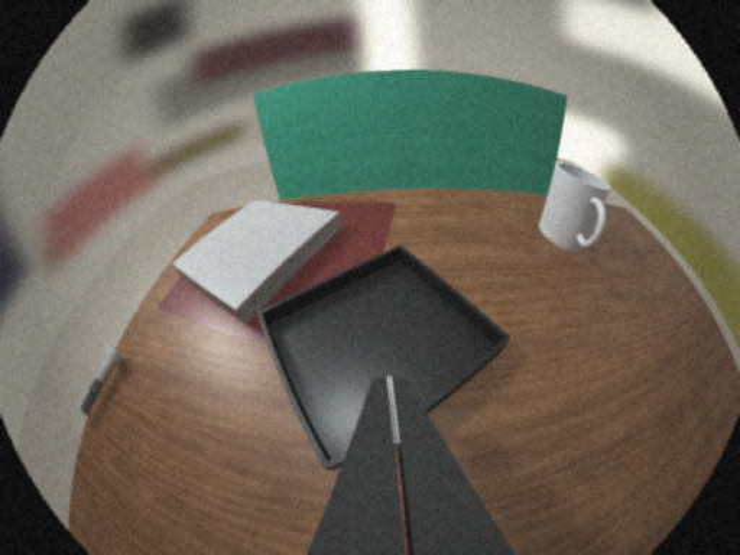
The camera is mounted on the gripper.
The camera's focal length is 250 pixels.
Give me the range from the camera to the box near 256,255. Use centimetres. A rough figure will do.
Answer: 25 centimetres.
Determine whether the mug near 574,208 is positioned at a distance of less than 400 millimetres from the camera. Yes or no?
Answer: Yes.
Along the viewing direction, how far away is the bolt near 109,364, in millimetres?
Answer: 153 millimetres.
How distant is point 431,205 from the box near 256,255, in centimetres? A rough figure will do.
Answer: 25 centimetres.
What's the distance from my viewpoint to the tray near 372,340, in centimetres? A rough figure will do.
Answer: 19 centimetres.
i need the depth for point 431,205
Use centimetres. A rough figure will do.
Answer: 34 centimetres.
